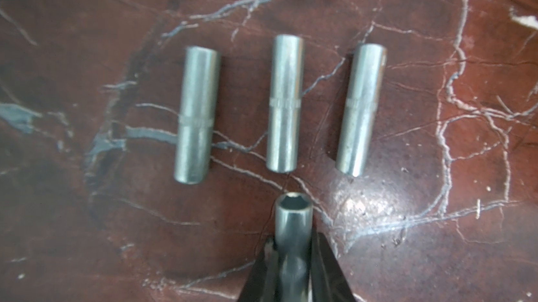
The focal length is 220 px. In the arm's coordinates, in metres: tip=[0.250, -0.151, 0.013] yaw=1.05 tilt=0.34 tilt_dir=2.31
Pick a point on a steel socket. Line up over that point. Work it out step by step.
Steel socket: pixel (292, 217)
Spot straight below the gripper: (294, 241)
Offset right in the image ≈ -0.002 m
Offset up in the image ≈ 0.016 m
Image right, in the arm's axes = (cos(yaw), sin(yaw)) = (cos(1.05), sin(1.05)) = (0.498, 0.867)
Image up, in the arm's axes = (-sin(yaw), cos(yaw)) = (-0.867, 0.498)
Move = offset right × image right + offset up × image up = -0.002 × (0.498, 0.867) + 0.016 × (-0.867, 0.498) = (-0.015, 0.006) m
New position = tip + move = (0.250, -0.151) + (-0.015, 0.006) = (0.235, -0.145) m
Distance to move = √((-0.015)² + 0.006²) = 0.016 m
Lined up to begin with (within 0.02 m)? 0.016 < 0.02, so yes
